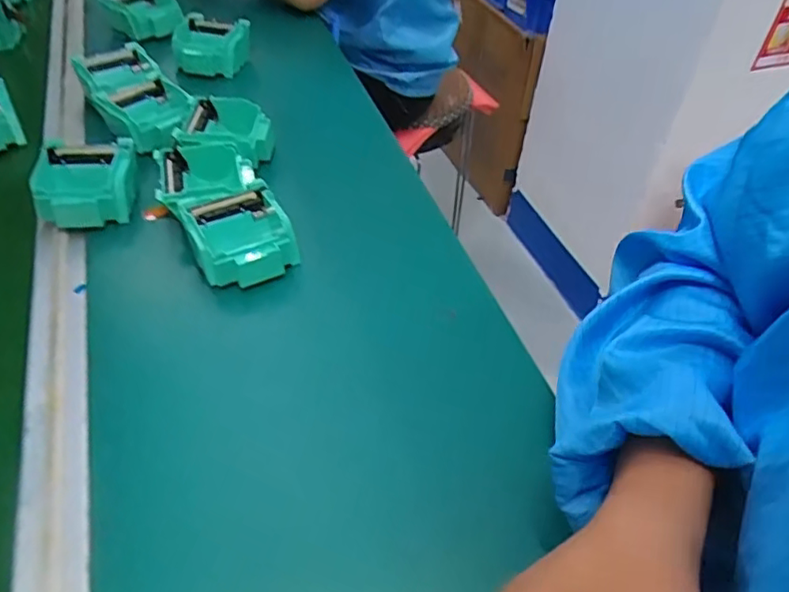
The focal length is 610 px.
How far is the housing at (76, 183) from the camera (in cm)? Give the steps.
Edge pixels: (29, 183), (136, 183)
Actual size ≈ 9.3 cm
Size in the image = 136 − 29 = 107 px
Depth = focal length × actual size ÷ size in the image = 610 × 9.3 ÷ 107 = 53.0 cm
